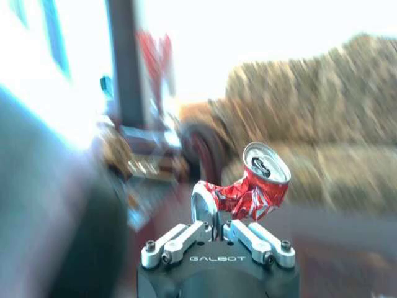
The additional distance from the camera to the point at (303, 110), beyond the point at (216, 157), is 0.18m.
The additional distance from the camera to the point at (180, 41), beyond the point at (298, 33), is 0.41m.
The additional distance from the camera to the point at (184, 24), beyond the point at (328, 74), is 0.59m.
